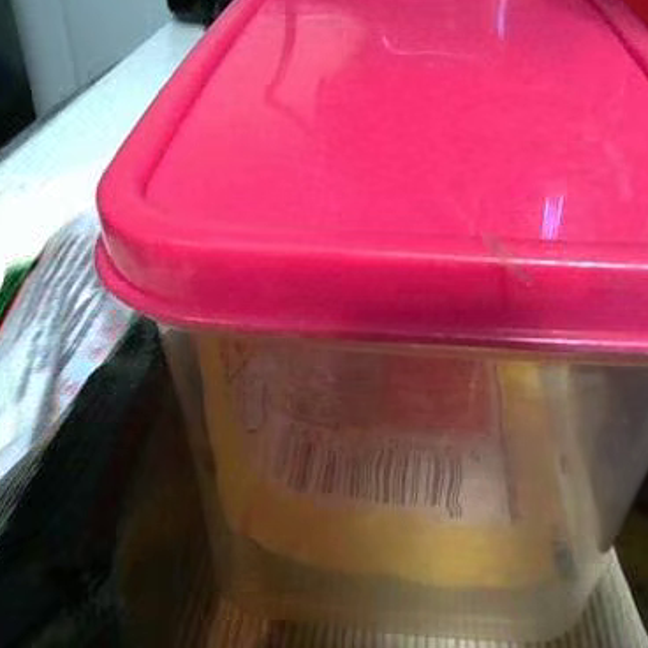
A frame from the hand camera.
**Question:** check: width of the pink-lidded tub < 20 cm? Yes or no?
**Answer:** yes

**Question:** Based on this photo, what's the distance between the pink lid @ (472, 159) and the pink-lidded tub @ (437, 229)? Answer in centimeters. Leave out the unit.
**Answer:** 1.5

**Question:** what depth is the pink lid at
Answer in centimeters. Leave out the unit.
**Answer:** 6.9

